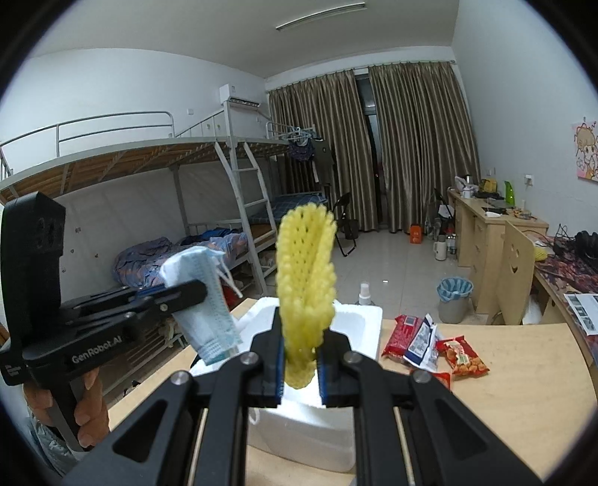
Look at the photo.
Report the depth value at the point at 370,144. 317.3 cm
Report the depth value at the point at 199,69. 219.6 cm
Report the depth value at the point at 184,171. 235.9 cm
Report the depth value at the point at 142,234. 196.2 cm
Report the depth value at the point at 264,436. 19.3 cm
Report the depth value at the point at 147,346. 137.4 cm
